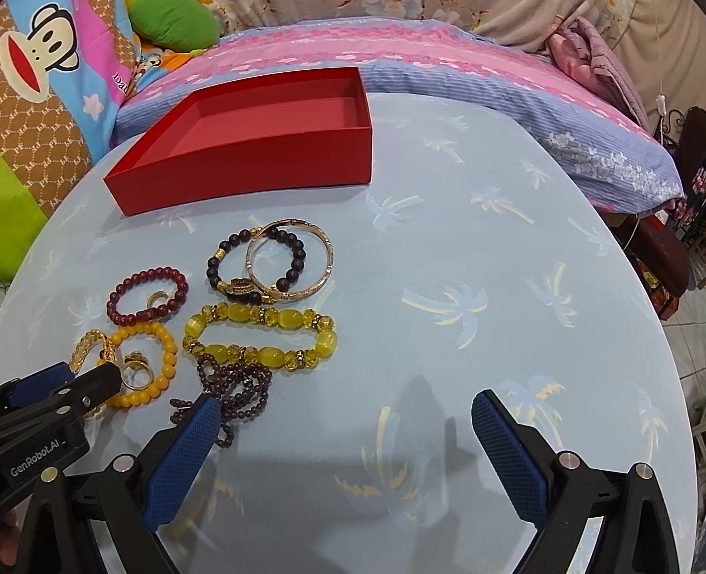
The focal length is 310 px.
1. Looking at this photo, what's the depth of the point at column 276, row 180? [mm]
231 mm
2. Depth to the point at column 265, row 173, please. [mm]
225 mm
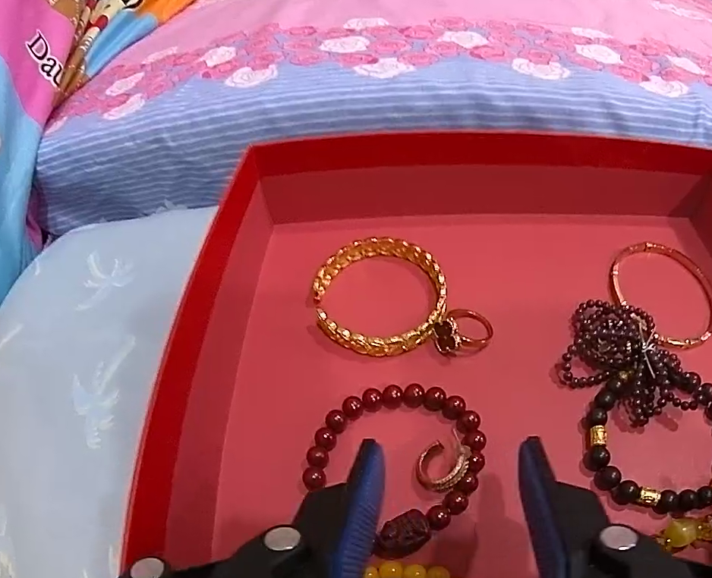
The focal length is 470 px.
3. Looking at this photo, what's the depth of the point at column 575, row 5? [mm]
394 mm
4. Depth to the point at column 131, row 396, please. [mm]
185 mm
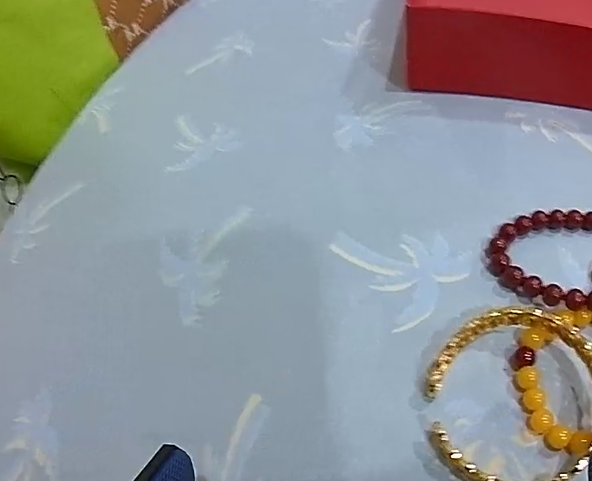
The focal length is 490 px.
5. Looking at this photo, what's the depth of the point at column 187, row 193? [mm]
220 mm
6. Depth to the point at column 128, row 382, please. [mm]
159 mm
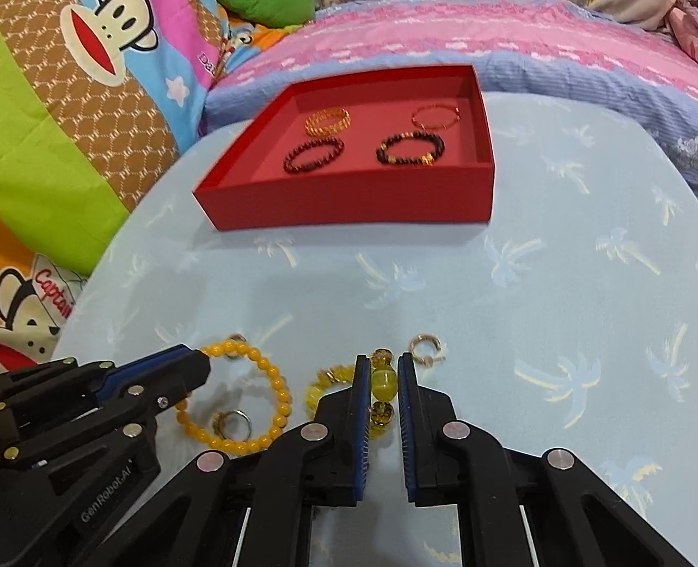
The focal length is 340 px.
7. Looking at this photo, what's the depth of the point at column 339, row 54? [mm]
483 mm
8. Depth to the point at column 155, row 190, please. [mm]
408 mm
